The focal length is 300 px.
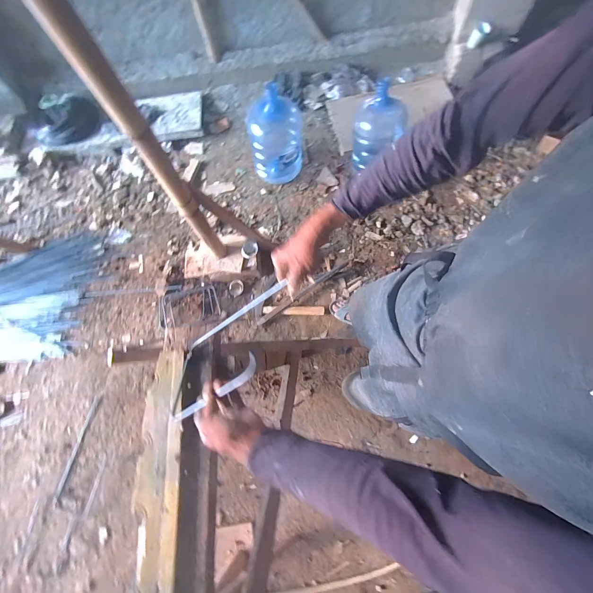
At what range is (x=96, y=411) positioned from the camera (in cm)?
139.5

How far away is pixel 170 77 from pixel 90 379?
83.33 inches

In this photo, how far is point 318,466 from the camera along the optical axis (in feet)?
1.204

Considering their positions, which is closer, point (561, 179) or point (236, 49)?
point (561, 179)

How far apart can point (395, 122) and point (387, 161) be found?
143.1 centimetres

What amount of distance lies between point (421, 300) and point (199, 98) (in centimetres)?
239.8

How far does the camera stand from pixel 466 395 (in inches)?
11.87

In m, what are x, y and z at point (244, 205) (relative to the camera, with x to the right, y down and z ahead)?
(-0.319, -0.556, 1.833)

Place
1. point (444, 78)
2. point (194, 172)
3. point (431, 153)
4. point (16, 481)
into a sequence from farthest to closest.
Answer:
point (444, 78) > point (194, 172) > point (16, 481) > point (431, 153)

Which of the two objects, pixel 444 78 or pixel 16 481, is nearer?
pixel 16 481

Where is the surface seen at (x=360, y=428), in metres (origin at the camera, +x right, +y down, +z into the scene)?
(0.294, 0.605, 1.378)

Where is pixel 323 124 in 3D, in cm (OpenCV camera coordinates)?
(18.3, -118.1, 205.6)

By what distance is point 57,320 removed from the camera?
62.59 inches

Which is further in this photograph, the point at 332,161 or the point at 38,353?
the point at 332,161

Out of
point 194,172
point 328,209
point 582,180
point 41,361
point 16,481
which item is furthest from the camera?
point 194,172

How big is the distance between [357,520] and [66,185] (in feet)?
8.358

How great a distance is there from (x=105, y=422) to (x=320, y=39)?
260.8 cm

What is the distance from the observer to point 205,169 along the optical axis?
196.3 cm

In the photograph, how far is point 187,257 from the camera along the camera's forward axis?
1.573 meters

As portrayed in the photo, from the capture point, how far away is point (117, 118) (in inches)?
29.89

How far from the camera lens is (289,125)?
64.46 inches

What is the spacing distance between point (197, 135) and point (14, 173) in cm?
129.5

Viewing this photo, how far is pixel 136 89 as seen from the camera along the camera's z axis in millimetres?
2123
